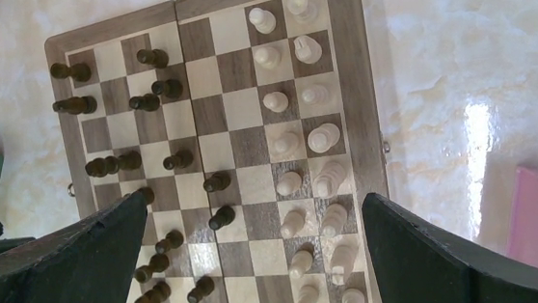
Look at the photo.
Question: Tell me the x, y, z offset in centimetres from the gripper's fingertips to the dark pawn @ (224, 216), along camera axes x forward, y right, z up.
Answer: (15.4, -2.8, -3.3)

